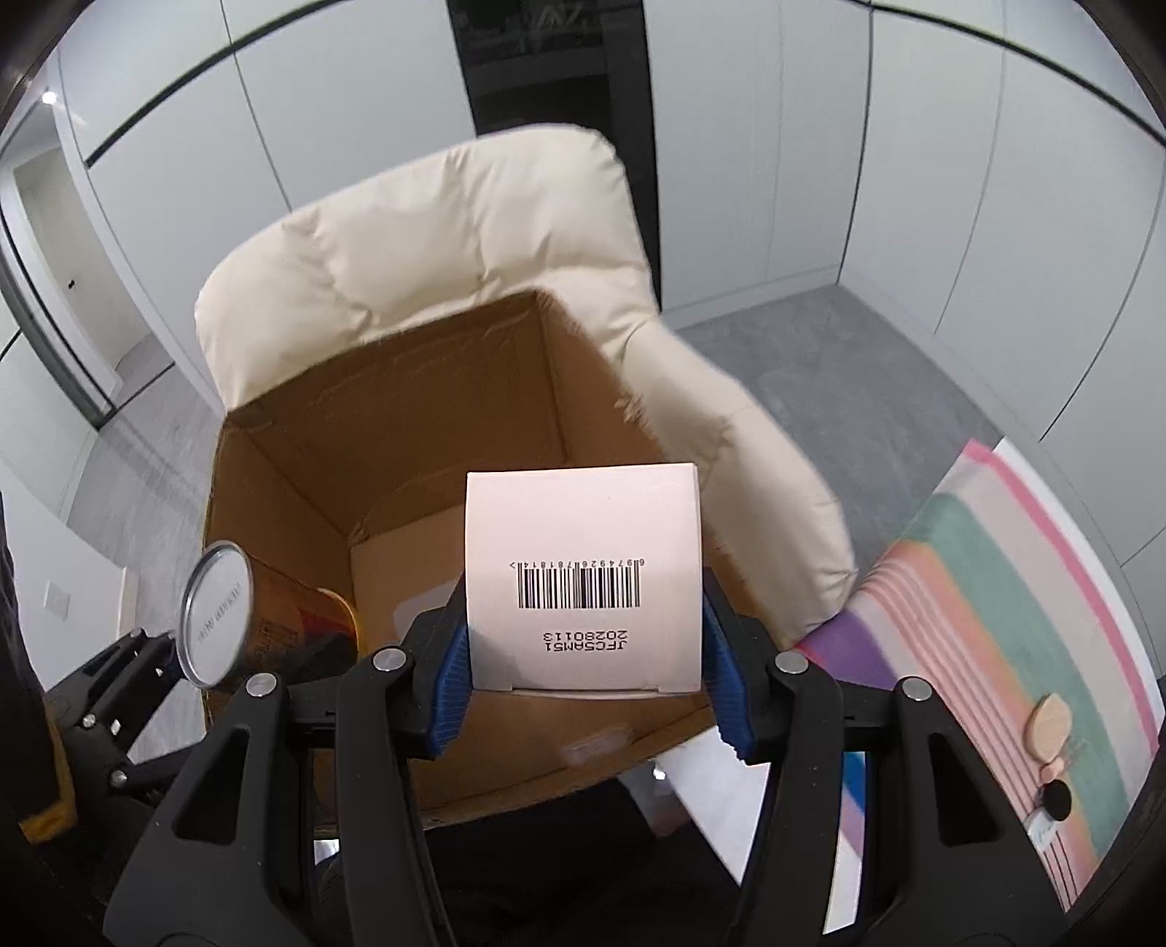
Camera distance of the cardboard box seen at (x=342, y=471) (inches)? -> 14.5in
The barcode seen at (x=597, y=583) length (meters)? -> 0.025m
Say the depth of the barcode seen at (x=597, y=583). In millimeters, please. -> 88mm
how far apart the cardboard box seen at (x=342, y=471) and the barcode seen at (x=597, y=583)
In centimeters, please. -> 36.0cm
